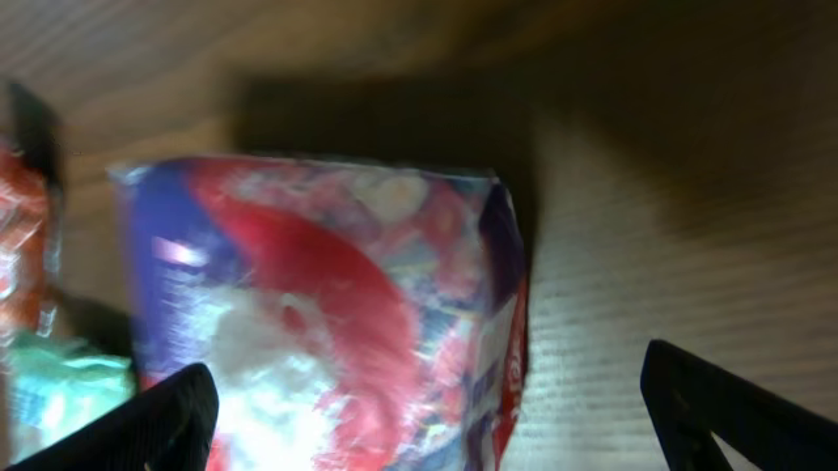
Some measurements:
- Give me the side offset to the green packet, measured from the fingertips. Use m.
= left by 0.175
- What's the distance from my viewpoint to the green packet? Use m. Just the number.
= 0.214
